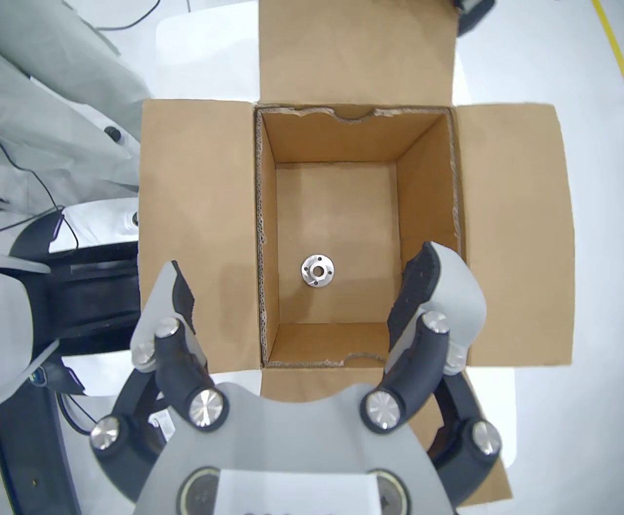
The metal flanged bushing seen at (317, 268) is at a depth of 40.7 centimeters.
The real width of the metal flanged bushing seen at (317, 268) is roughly 5.7 centimeters.
